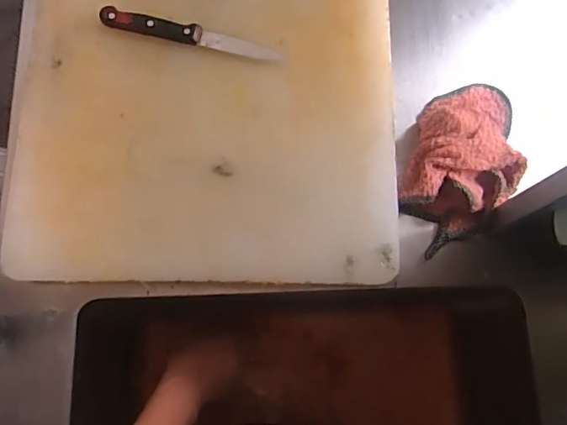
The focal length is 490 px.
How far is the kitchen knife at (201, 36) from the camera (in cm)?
45.4
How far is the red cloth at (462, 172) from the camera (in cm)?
45.6
